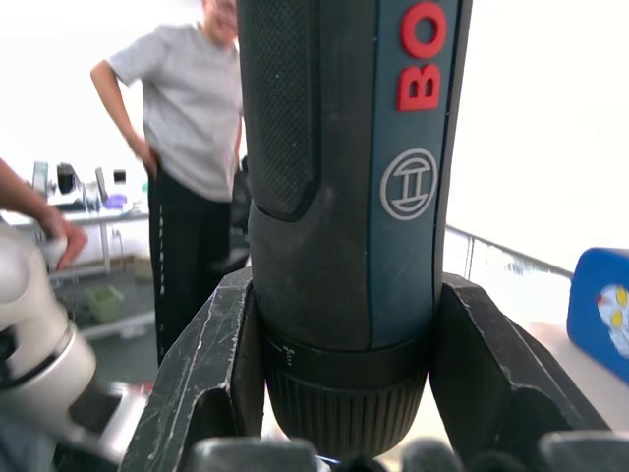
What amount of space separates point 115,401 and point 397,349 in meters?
0.330

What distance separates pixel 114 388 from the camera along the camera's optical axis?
32.6 cm

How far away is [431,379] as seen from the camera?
0.274 feet

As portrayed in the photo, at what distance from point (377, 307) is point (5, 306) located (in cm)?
26.6

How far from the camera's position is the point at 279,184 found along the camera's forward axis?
0.204 ft

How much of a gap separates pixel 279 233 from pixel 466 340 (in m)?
0.038

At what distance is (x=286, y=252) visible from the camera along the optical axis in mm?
65

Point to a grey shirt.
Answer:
(187, 107)

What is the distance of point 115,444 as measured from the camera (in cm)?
29.4

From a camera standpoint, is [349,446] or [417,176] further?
[349,446]

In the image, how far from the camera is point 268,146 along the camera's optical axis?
0.202ft

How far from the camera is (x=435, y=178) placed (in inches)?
2.45

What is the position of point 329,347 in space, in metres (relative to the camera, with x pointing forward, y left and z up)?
(0.070, -0.002, -0.021)

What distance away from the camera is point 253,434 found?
64 millimetres

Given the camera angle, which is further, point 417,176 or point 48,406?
point 48,406

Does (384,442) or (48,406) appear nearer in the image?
(384,442)

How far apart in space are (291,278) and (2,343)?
0.274m

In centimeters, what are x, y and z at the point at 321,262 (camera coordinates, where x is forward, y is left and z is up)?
(6.3, -0.1, -0.5)
